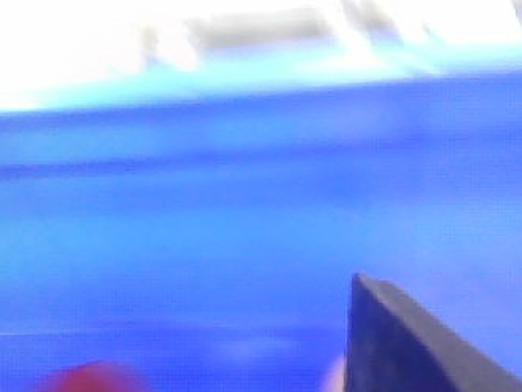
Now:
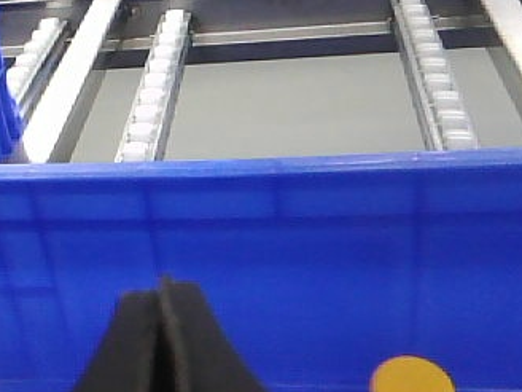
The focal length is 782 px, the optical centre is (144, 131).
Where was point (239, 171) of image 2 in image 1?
[148, 99]
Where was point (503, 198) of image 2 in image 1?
out of view
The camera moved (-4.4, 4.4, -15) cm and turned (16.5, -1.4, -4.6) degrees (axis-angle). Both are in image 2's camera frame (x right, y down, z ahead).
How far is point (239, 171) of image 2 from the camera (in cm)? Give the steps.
In image 1: (148, 99)
Lens distortion: small
Without the rotation = (148, 99) rotated by (-16.5, 1.4, 4.6) degrees = (161, 329)
Shift in y = 329 − 171 = 158 px
Pixels from centre = 329 − 131 = 198 px
Depth = (focal length × move down − pixels from centre × move ahead) ÷ shift = (782 × 4.4 − 198 × (-15)) ÷ 158 = (3440.8 − (-2970)) ÷ 158 = 6410.8 ÷ 158 = 40.6 cm
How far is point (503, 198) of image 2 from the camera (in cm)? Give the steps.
In image 1: out of view, so can't triangulate
Estimated depth ≈ 39.0 cm
